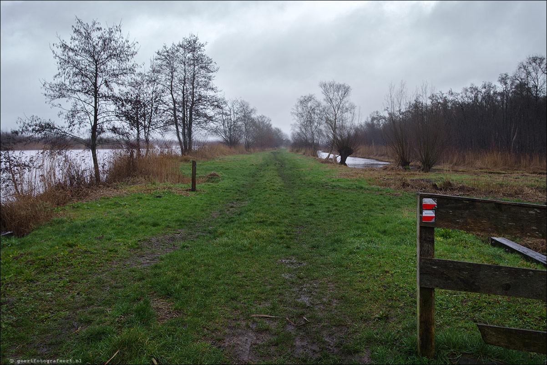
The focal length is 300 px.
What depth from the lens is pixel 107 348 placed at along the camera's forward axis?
2910 millimetres

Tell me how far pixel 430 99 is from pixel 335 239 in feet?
62.2

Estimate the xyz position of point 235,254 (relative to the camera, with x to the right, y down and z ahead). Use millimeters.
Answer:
(-724, 1366, 5656)

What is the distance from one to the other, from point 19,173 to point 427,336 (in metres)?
10.5

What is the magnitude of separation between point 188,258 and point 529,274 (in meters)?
4.72

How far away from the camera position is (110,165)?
13898mm

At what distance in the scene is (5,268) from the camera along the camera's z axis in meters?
4.80

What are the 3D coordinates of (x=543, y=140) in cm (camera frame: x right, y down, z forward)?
(2501, -390, 2748)

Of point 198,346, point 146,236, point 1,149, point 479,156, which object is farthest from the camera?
point 479,156

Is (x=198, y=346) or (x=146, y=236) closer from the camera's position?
(x=198, y=346)

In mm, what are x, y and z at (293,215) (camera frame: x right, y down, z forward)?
(593, 980, 8695)

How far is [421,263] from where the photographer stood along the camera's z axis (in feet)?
8.31

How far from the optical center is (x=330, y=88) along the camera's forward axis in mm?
37812

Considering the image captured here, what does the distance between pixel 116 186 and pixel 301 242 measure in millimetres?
9791

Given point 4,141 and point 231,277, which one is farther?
point 4,141

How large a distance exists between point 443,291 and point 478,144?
1437 inches

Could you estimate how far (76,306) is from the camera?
3.82 meters

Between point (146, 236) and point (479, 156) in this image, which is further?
point (479, 156)

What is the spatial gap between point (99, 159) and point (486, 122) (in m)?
39.5

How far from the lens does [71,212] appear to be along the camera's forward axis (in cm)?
845

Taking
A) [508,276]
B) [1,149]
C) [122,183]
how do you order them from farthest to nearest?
[122,183], [1,149], [508,276]

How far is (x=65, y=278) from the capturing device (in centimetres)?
454

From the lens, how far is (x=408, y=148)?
2172 cm
